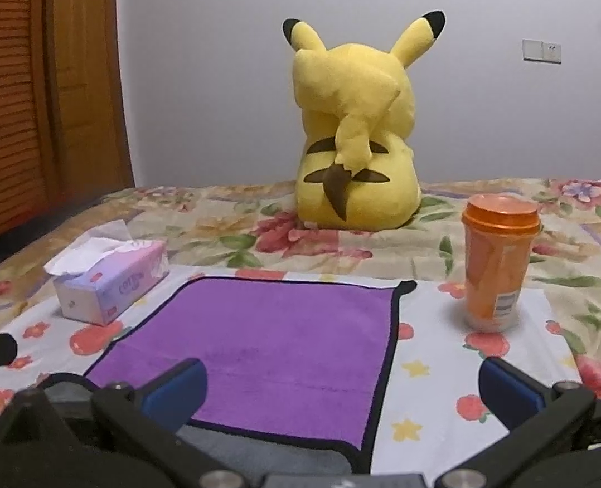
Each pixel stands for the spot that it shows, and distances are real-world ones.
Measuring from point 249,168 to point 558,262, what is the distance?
1.536 m

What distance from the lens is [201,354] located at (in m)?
0.403

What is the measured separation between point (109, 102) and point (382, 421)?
203.3 centimetres

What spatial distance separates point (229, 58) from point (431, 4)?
2.993 feet

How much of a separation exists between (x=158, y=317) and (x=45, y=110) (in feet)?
2.648

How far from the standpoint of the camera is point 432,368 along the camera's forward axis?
358 millimetres

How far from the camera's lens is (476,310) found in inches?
15.88

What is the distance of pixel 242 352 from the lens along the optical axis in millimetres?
404

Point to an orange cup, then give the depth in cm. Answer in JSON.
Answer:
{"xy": [498, 270], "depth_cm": 37.0}

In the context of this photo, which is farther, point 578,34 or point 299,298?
point 578,34

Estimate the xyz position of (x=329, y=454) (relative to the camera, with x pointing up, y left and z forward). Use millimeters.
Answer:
(-144, -17, 256)

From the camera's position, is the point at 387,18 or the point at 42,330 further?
the point at 387,18

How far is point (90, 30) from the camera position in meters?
1.617

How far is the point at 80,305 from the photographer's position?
18.82 inches

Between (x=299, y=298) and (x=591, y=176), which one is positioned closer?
(x=299, y=298)

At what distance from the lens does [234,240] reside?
0.772 meters

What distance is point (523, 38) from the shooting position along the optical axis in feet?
4.452

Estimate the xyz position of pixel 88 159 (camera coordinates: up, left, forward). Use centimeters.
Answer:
(40.5, 101.3, 174.8)
